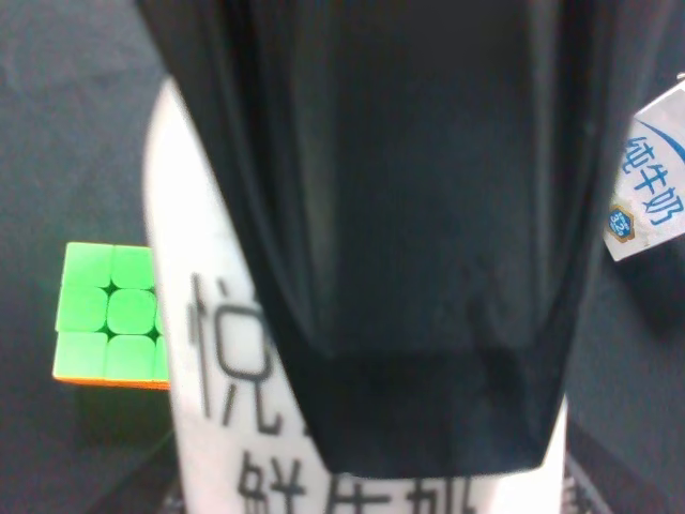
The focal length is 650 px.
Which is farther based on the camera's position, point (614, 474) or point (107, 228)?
point (107, 228)

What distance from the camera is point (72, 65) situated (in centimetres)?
33.3

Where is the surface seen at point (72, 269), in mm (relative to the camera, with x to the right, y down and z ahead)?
(-111, 5, 268)

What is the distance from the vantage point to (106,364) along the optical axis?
26.1cm

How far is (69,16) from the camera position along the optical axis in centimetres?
33.9

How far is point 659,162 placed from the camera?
30.9 cm

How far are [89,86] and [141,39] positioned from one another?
0.123 ft

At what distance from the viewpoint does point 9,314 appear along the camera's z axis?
0.983 ft

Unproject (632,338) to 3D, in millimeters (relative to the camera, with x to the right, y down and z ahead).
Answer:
(155, 44, 356)

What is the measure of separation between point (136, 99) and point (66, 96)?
0.033 metres

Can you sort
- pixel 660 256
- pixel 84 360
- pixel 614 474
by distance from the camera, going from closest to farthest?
1. pixel 614 474
2. pixel 84 360
3. pixel 660 256

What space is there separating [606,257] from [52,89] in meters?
0.304

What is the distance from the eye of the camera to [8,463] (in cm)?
28.5

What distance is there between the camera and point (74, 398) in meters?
0.297

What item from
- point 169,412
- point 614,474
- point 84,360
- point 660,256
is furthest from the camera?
point 660,256

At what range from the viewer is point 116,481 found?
11.48 inches

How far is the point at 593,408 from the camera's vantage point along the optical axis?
342mm

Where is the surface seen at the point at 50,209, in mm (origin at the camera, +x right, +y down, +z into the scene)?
(-140, -23, 314)

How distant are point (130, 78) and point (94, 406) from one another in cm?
16.4

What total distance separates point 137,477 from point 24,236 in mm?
246

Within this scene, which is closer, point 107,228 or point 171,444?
point 171,444

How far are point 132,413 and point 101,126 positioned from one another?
14.2 cm

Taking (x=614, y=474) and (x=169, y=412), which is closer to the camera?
(x=614, y=474)
